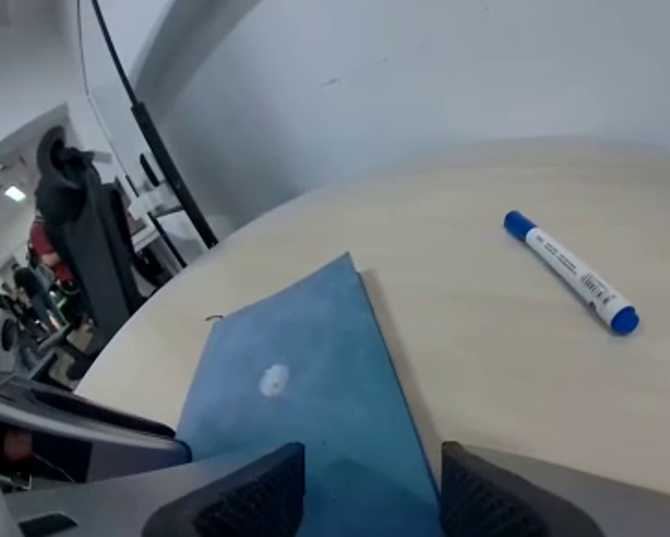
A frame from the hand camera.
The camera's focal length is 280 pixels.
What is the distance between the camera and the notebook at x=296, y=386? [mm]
144
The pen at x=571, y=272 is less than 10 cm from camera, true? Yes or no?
No.
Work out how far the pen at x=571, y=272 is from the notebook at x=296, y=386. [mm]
182
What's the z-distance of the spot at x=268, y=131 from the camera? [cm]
102.2
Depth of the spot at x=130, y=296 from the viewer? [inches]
20.0
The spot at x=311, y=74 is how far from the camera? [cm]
77.1
